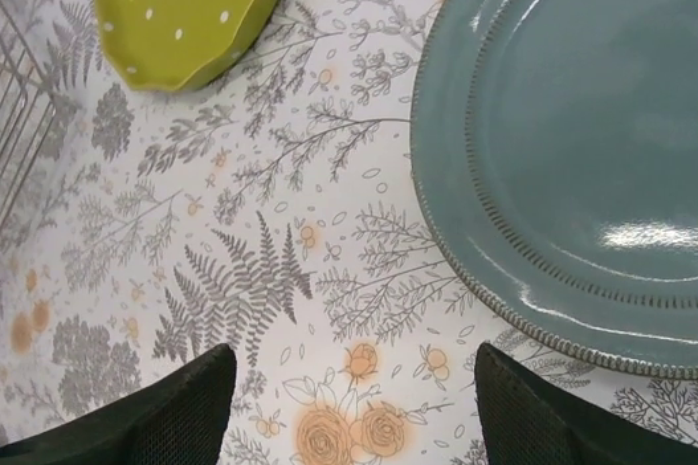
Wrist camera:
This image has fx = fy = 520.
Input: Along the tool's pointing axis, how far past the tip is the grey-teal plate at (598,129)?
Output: roughly 115 mm
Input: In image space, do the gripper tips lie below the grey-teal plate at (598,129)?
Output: yes
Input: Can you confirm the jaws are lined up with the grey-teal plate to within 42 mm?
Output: no
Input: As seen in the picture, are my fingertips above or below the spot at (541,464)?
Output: above
